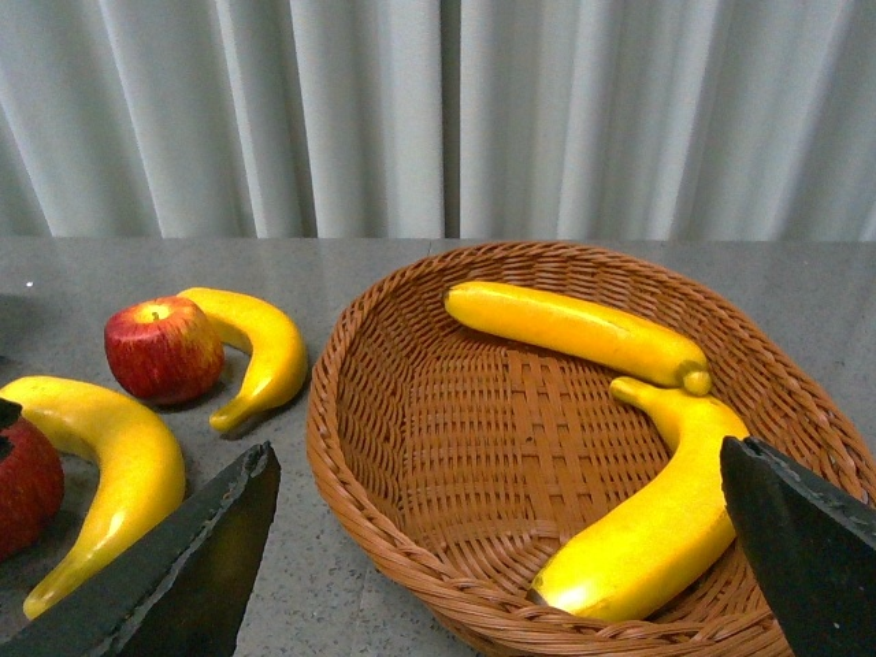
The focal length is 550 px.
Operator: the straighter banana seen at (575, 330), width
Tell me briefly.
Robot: Somewhere near 39 mm.
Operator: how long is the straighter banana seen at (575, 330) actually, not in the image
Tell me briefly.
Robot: Probably 179 mm.
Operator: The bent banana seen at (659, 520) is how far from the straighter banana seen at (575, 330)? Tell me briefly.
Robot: Just about 172 mm.
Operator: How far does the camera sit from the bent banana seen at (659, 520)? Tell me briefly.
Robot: Looks like 219 mm.
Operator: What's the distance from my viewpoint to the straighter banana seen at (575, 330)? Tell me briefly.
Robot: I'd say 371 mm.
